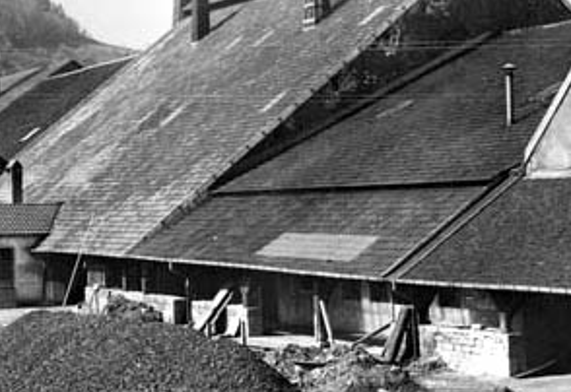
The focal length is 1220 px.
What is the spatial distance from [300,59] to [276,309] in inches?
372

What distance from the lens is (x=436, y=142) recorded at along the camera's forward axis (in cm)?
2534

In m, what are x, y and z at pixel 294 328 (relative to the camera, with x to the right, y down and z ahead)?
(0.16, 2.77, 26.00)

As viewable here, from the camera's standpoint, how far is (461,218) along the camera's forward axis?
71.5 ft

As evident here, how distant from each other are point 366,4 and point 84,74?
18.2 m

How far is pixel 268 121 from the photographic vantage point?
30.7 metres

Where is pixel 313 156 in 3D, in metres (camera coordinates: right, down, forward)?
(0.64, -0.93, 28.51)

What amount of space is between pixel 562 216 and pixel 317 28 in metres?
16.5

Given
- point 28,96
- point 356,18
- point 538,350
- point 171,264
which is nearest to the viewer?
point 538,350

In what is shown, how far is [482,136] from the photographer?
80.2ft

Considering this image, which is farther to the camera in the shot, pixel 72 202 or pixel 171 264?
pixel 72 202

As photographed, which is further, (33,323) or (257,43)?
(257,43)

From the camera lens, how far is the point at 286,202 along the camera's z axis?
2649 cm

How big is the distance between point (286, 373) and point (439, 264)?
307 centimetres

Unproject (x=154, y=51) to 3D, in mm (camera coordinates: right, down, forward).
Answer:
(-4923, -5451, 45644)

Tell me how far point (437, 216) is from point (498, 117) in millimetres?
3888

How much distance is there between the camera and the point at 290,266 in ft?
75.1

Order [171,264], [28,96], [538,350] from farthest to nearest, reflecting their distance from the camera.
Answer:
[28,96]
[171,264]
[538,350]

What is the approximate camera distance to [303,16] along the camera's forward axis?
36.7m

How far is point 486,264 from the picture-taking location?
19575mm

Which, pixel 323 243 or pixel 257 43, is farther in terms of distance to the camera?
pixel 257 43

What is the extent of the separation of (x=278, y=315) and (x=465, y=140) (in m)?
5.46

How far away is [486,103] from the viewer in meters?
26.2
